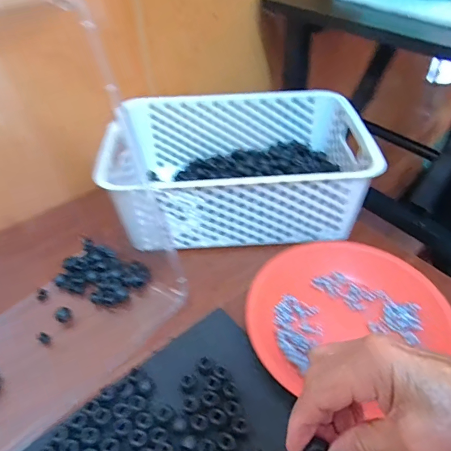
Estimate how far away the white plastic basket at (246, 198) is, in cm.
51.3
